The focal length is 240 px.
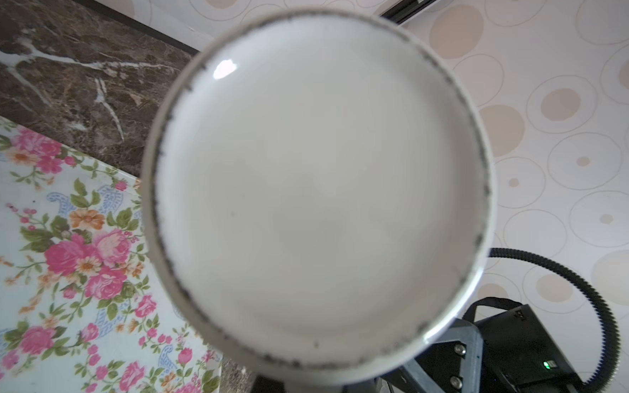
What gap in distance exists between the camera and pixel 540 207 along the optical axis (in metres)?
0.507

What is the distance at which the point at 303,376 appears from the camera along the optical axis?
0.058m

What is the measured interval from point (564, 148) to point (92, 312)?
30.14 inches

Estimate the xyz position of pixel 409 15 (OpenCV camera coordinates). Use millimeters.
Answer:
(219, -392, 551)

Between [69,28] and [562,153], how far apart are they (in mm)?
804

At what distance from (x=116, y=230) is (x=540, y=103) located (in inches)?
28.92

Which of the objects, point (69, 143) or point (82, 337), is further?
point (69, 143)

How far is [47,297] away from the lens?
0.595ft

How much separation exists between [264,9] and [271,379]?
0.527 meters

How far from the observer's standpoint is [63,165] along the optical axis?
0.700ft

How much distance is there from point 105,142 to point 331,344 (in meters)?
0.312

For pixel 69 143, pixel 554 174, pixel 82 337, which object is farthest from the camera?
pixel 554 174

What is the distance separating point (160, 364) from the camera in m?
0.232

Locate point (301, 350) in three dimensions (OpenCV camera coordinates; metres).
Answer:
(-0.003, 0.037, 0.061)

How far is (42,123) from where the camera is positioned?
8.36 inches

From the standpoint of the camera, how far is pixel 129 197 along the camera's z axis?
25.3 cm

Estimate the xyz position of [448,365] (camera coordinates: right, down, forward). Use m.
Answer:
(0.106, 0.125, 0.191)

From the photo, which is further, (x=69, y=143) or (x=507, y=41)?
(x=507, y=41)

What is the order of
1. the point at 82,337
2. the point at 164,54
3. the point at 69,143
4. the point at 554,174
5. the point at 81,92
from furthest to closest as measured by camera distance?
the point at 554,174 → the point at 164,54 → the point at 81,92 → the point at 69,143 → the point at 82,337

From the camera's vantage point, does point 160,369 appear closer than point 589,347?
Yes

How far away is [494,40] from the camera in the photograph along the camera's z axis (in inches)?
20.02

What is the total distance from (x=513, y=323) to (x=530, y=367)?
3.4 centimetres

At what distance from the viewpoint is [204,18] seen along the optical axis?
1.329ft
